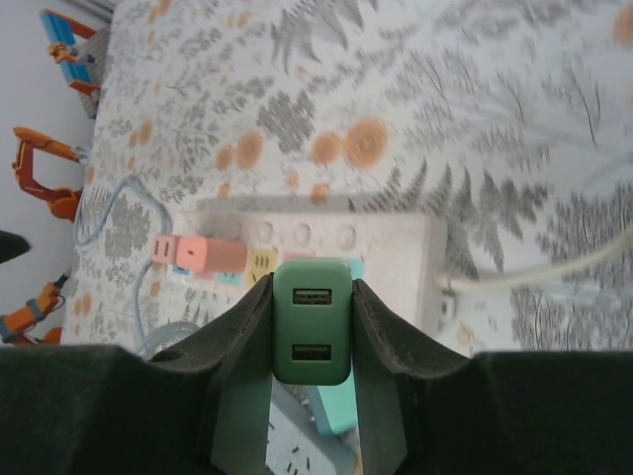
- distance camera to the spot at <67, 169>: 77 cm
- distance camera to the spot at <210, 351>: 8 cm
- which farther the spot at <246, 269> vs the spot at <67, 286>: the spot at <67, 286>
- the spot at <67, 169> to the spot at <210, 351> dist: 85 cm
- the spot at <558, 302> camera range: 21 cm
